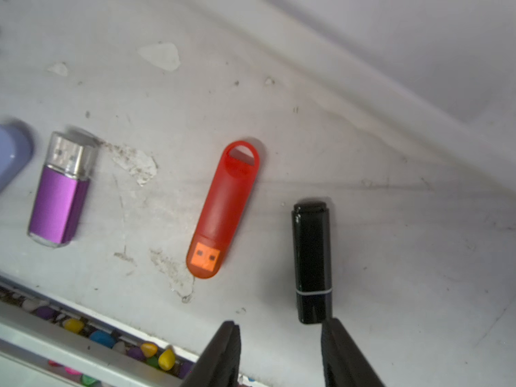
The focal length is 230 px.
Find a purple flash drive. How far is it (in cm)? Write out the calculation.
Location: (72, 153)
Endpoints: (47, 245), (78, 131)
Span in pixels = √((78 − 47)² + (245 − 131)²) = 118 px
Actual span ≈ 5.2 cm
Depth = focal length × actual span / span in pixels = 230 × 5.2 / 118 = 10.1 cm
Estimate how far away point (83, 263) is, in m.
0.118
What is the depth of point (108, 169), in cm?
11.0
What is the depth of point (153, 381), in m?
0.132
